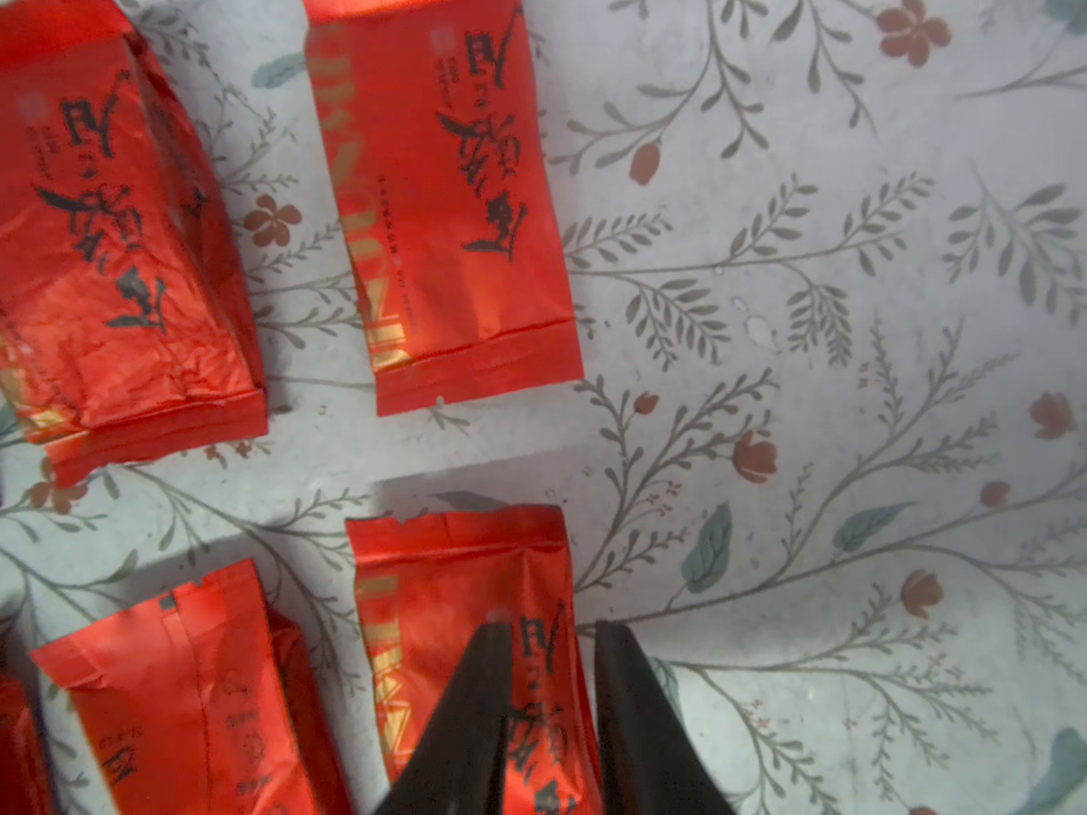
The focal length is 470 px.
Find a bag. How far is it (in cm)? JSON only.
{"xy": [418, 58], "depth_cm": 11.2}
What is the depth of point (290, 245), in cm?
12.8
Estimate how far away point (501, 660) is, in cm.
8.6
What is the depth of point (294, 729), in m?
0.108
